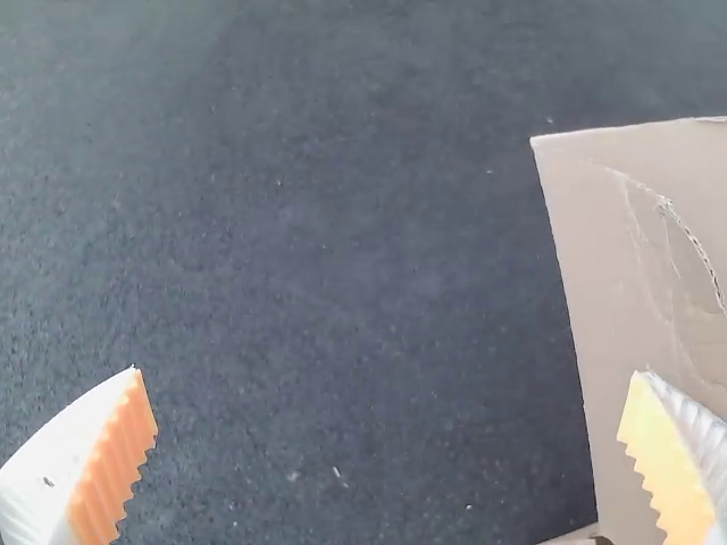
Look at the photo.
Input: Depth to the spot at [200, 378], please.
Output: Approximately 288 millimeters.
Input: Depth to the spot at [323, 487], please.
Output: Approximately 267 millimeters.
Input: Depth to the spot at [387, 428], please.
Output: Approximately 281 millimeters.
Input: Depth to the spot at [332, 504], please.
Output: Approximately 264 millimeters.
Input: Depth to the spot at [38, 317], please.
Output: Approximately 298 millimeters.
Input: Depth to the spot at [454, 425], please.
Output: Approximately 283 millimeters.
